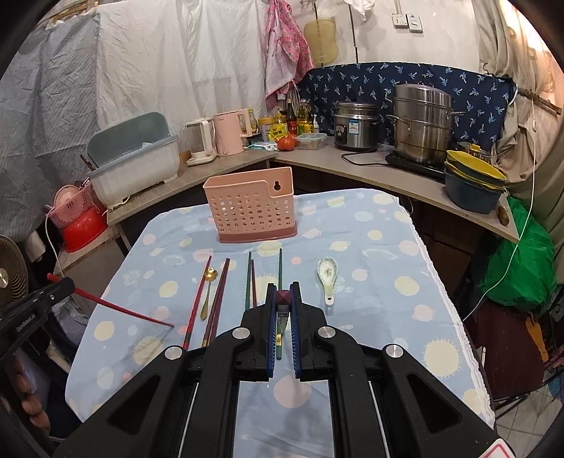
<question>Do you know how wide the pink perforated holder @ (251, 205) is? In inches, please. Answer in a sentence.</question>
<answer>The pink perforated holder @ (251, 205) is approximately 7.1 inches in width.</answer>
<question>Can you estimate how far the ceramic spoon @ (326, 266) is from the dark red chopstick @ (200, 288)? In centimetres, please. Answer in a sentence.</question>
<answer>A straight line from the dark red chopstick @ (200, 288) to the ceramic spoon @ (326, 266) would be 24.4 centimetres long.</answer>
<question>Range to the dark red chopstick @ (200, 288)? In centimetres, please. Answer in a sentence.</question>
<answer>The dark red chopstick @ (200, 288) sits 39.6 centimetres from the camera.</answer>
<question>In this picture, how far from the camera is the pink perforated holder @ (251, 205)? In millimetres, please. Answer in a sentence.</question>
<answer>The distance from the camera to the pink perforated holder @ (251, 205) is 452 millimetres.</answer>
